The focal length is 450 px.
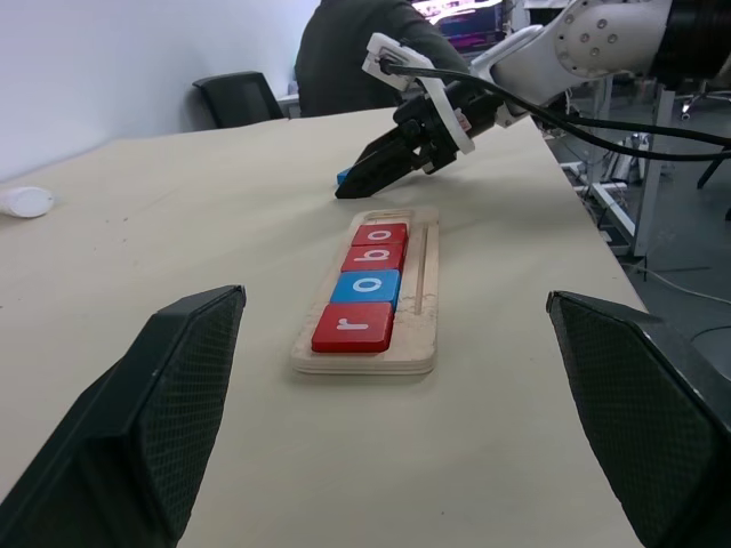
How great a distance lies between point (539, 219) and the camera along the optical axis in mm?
299

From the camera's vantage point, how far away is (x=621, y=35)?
273mm

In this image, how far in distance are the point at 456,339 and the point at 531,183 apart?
21.6cm

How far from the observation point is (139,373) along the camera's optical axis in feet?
0.206

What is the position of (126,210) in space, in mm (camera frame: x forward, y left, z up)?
(457, 245, 70)

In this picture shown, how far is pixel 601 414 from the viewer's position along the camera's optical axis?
8.0cm

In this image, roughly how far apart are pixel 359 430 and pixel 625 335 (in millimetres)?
108

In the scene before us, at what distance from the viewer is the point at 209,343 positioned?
0.079m

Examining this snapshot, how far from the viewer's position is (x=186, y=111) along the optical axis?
3.569 ft

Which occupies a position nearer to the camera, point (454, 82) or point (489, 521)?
point (489, 521)

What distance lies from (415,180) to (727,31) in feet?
0.753

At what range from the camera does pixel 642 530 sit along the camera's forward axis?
0.071 meters

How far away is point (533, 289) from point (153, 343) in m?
0.197

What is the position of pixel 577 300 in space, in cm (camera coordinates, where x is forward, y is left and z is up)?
(9.1, -4.3, -0.5)

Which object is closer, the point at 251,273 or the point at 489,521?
the point at 489,521

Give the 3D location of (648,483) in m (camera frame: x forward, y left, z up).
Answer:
(0.069, -0.044, -0.032)

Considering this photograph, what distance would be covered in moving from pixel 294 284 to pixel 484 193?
17.9cm

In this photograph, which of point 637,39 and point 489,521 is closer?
point 489,521

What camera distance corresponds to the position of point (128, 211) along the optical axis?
456 millimetres

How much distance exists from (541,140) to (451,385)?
38.8 centimetres

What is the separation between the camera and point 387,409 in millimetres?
169

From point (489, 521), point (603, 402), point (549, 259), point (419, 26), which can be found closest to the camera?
point (603, 402)

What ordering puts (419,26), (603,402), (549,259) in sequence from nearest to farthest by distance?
(603,402) < (549,259) < (419,26)
